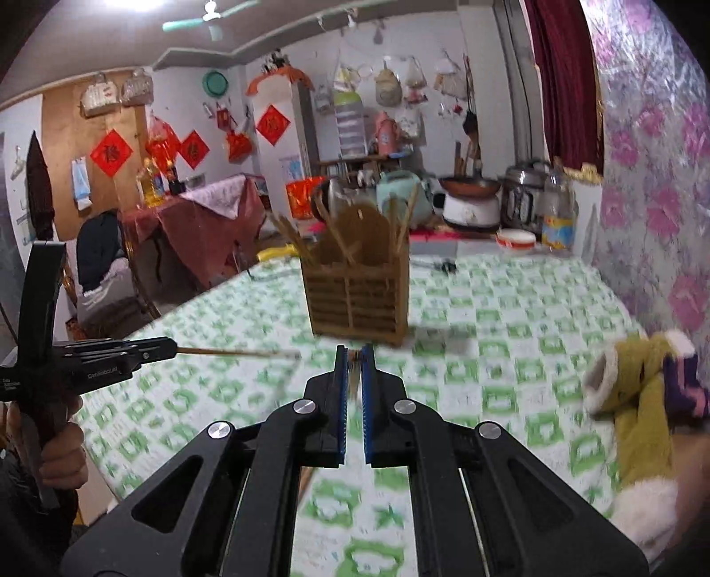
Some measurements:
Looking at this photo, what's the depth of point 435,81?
~6.2 feet
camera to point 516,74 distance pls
~4.7 feet
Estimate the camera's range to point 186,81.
~6.1 feet
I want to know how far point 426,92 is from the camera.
~6.5 feet
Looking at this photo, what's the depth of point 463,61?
~5.4 feet
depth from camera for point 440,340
~1.2 feet
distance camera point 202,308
~1.8 feet
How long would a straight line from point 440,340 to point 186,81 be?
~10.7 feet
